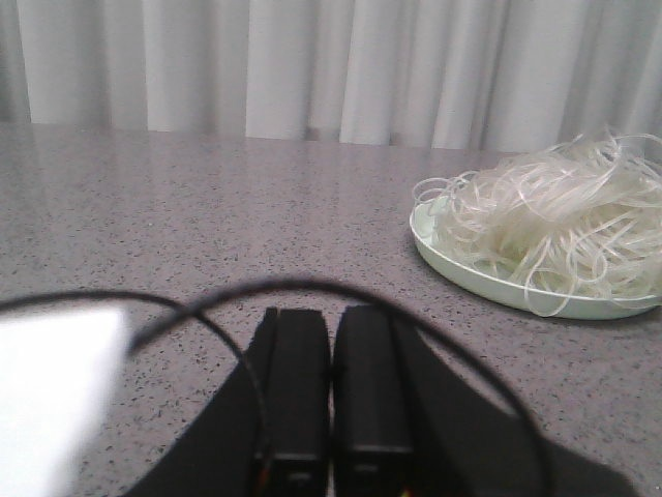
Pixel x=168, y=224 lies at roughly 402 millimeters from the camera.
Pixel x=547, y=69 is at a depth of 677 millimeters.
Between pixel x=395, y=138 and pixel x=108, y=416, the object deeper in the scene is pixel x=395, y=138.
